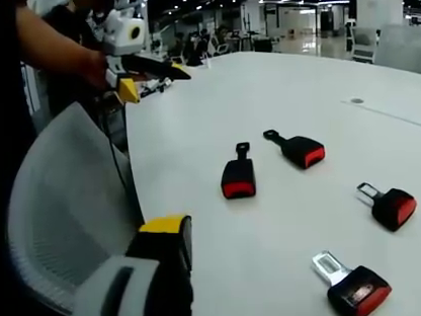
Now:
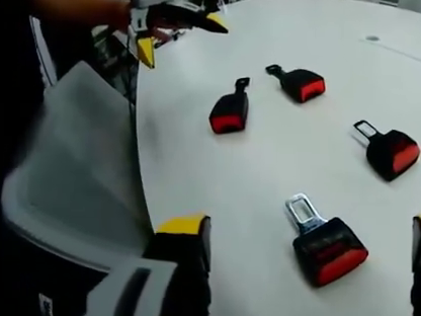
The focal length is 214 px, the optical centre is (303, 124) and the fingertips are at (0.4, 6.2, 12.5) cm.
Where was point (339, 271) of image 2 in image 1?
[370, 307]
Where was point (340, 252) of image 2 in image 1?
[370, 292]
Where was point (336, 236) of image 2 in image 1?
[364, 280]
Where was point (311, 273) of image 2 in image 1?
[345, 314]
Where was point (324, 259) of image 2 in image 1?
[357, 300]
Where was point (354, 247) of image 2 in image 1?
[381, 286]
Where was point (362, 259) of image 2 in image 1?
[387, 295]
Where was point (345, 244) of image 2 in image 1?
[373, 285]
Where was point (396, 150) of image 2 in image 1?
[398, 205]
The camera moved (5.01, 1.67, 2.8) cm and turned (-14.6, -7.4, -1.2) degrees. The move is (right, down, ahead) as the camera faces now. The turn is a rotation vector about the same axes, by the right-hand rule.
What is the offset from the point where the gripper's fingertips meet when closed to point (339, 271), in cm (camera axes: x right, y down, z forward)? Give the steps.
Same point in image 1: (370, 307)
Lens distortion: too large to triangulate
Depth ≈ 13.2 cm
Right of the camera ≈ 2.7 cm
Down from the camera ≈ 11.1 cm
From the fingertips = (right, down, depth) - fingertips = (2.7, 11.1, 13.2) - (0.4, 6.2, 12.5) = (2.3, 4.9, 0.7) cm
Between the fingers? no
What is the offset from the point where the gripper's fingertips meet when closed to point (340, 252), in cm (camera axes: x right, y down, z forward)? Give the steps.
Same point in image 1: (370, 292)
Lens distortion: too large to triangulate
Depth ≈ 13.7 cm
Right of the camera ≈ 2.7 cm
Down from the camera ≈ 9.5 cm
From the fingertips = (right, down, depth) - fingertips = (2.7, 9.5, 13.7) - (0.4, 6.2, 12.5) = (2.3, 3.3, 1.2) cm
Between the fingers? no
